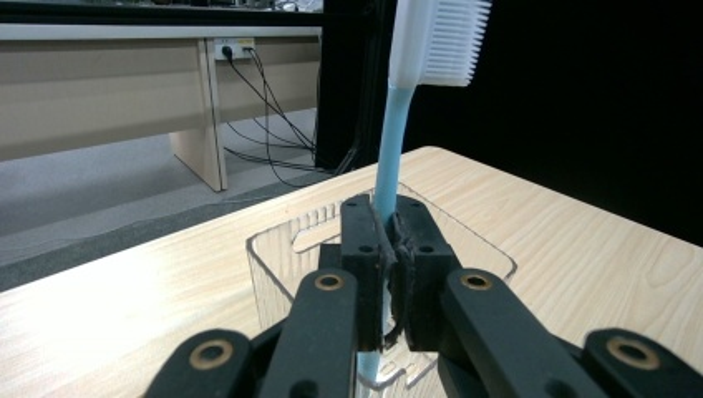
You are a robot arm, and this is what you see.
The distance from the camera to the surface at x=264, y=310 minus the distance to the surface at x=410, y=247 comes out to 9.0 centimetres.
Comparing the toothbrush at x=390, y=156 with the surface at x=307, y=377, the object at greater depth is the toothbrush at x=390, y=156.
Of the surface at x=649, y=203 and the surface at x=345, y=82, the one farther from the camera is the surface at x=345, y=82.
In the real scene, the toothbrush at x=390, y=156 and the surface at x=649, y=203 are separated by 104.8 centimetres, point to point.
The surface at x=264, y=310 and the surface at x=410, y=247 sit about 11.4 centimetres from each other.
